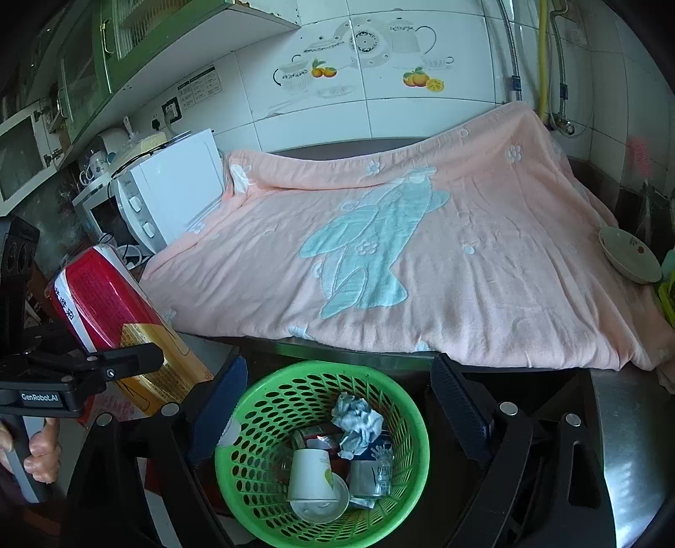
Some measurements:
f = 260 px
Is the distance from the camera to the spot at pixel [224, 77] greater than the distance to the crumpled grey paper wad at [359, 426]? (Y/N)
Y
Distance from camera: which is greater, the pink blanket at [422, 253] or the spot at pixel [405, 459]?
the pink blanket at [422, 253]
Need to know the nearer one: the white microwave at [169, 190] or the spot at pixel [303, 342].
the spot at pixel [303, 342]
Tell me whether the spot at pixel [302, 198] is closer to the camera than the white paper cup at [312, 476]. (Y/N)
N
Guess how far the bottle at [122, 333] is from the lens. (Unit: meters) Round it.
about 0.12 meters
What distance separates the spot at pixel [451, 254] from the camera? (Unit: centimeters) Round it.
about 38 centimeters
